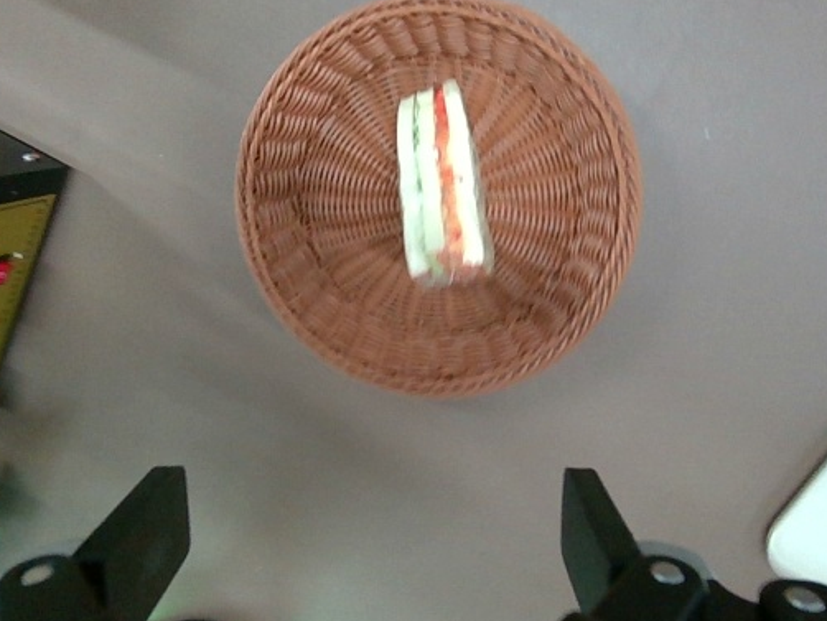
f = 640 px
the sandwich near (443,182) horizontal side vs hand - right
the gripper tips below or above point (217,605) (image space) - above
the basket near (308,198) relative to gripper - left: 8 cm, up: 5 cm and forward: 36 cm
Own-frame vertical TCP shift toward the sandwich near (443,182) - up
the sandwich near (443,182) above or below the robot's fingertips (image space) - above
